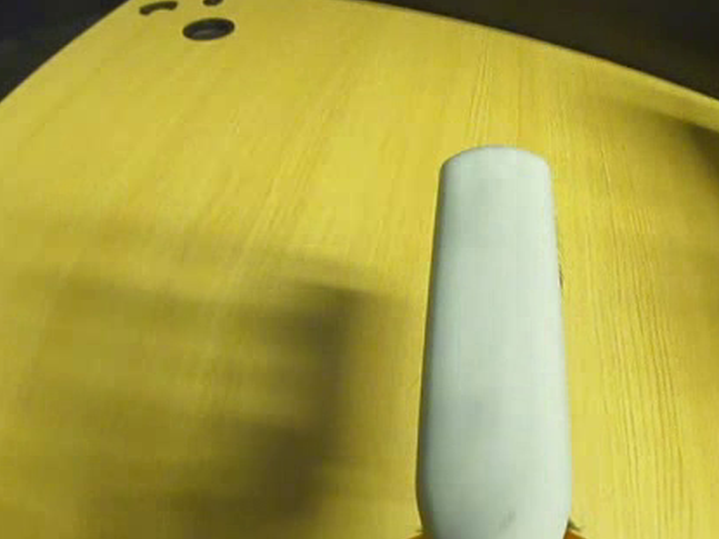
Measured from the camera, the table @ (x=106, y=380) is 27.5 cm away.
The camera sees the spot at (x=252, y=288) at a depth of 32.1 cm.
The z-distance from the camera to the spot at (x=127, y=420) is 26.3 cm.
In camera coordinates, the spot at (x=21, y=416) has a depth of 25.6 cm.
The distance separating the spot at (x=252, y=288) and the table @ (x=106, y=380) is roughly 10.4 cm.
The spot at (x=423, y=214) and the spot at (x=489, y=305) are 23.9 cm apart.
